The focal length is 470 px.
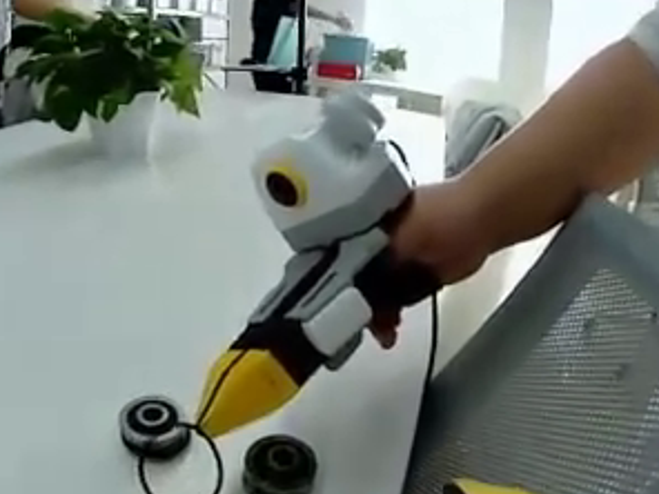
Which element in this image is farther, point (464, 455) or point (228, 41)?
point (228, 41)

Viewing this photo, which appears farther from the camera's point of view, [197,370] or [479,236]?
[197,370]

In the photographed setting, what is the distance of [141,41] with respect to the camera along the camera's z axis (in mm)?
764

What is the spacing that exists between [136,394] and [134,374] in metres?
0.023

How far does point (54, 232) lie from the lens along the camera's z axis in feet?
1.660

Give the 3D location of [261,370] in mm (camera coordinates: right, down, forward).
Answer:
(-30, 57, 209)

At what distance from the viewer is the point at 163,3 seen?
342.6 centimetres

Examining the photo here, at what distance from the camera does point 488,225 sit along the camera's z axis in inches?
11.47

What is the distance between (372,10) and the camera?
5.062 m

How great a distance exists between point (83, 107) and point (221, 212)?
1.290 ft

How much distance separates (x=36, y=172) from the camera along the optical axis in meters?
0.719

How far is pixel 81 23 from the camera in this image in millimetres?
751

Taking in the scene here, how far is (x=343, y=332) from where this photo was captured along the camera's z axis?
0.732 feet

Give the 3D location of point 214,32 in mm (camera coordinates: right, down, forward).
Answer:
(-1048, -2172, 4275)

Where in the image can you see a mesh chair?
(631, 472)

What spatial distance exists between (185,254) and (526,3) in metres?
5.728

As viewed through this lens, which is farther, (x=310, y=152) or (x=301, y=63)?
(x=301, y=63)

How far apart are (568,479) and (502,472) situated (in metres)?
0.051
